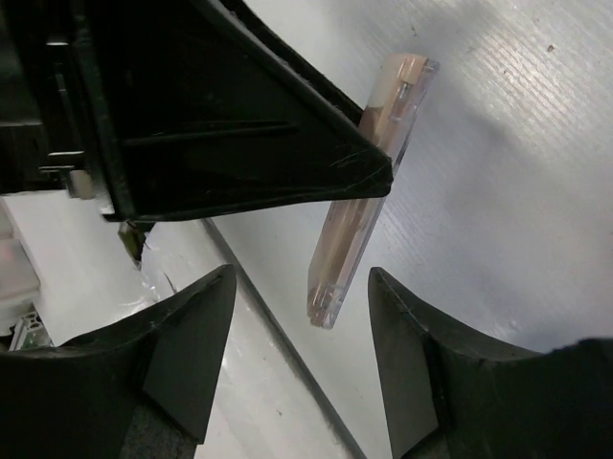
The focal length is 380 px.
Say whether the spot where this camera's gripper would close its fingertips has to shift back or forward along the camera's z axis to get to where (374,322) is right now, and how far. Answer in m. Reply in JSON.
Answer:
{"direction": "back", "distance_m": 0.018}

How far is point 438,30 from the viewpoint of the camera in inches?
8.72

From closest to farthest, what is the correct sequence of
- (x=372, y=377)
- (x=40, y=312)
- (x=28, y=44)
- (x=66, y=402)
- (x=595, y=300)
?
(x=66, y=402) < (x=28, y=44) < (x=595, y=300) < (x=372, y=377) < (x=40, y=312)

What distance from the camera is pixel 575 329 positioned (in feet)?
0.683

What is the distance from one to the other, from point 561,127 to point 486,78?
0.159 feet

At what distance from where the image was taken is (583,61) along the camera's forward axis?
18.6cm

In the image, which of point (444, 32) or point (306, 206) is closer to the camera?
point (444, 32)

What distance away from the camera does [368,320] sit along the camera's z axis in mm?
286

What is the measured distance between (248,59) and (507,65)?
16.7 centimetres

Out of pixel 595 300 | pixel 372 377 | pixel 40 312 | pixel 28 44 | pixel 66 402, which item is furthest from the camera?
pixel 40 312

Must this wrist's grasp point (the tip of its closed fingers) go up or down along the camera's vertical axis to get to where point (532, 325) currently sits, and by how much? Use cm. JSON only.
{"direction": "down", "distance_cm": 4.0}

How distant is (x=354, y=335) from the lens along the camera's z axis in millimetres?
295

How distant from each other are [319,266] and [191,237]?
0.871ft

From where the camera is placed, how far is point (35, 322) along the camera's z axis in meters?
0.685

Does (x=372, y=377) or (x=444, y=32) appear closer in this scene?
(x=444, y=32)

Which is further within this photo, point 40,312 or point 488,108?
point 40,312

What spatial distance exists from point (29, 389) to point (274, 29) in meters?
0.295

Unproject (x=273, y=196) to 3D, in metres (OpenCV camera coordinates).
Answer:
(-0.013, -0.009, 0.117)

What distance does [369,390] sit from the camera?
0.296m

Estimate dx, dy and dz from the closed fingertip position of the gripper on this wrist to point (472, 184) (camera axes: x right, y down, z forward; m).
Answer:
(0.101, -0.045, 0.077)

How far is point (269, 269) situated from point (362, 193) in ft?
0.743

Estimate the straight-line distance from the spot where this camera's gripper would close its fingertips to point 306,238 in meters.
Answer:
0.157

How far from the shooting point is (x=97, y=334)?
0.267 ft

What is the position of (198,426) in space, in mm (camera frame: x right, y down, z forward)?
(-32, 56, 104)

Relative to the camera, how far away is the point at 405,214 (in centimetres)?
25.4

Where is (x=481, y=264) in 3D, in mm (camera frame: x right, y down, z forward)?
(103, 23, 231)

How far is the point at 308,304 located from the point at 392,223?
0.127m
